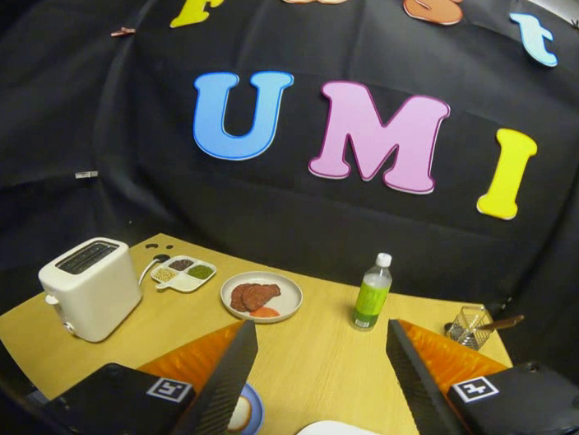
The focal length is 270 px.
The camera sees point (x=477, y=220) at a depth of sixty-five centimetres.
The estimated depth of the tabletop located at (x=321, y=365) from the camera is forty-three centimetres.
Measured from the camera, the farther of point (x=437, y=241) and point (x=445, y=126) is point (x=437, y=241).
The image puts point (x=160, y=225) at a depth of one hundred centimetres.
